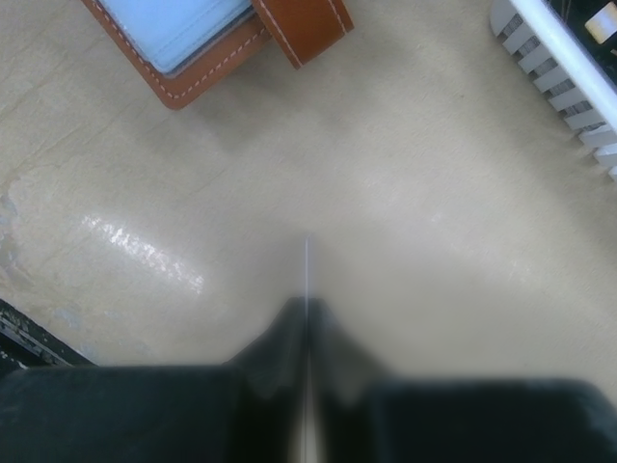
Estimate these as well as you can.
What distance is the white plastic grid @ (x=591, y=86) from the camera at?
The range from the camera to the white plastic grid @ (x=591, y=86) is 12.9 cm.
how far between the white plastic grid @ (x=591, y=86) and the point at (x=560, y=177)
The distance of the white plastic grid @ (x=591, y=86) from the point at (x=560, y=177) is about 5.0 cm.
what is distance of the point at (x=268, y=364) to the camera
The range from the camera to the point at (x=268, y=364) is 8.4 cm.
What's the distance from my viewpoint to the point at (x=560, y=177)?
The z-distance from the camera to the point at (x=560, y=177) is 17.1 cm.
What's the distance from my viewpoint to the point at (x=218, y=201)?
The z-distance from the camera to the point at (x=218, y=201) is 17.9 cm.
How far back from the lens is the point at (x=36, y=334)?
From the lens, the point at (x=36, y=334) is about 18.7 cm away.
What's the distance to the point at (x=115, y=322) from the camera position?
From the viewpoint of this photo, the point at (x=115, y=322) is 18.4 cm away.
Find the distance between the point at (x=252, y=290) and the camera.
The point at (x=252, y=290) has a depth from the camera of 18.0 cm.
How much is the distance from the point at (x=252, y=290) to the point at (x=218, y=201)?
The point at (x=252, y=290) and the point at (x=218, y=201) are 4.1 cm apart.
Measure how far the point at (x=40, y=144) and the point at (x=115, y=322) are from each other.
A string stretched from the point at (x=40, y=144) to the point at (x=115, y=322) would measure 8.4 cm.
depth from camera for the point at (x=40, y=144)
The point at (x=40, y=144) appears at a camera distance of 18.2 cm.
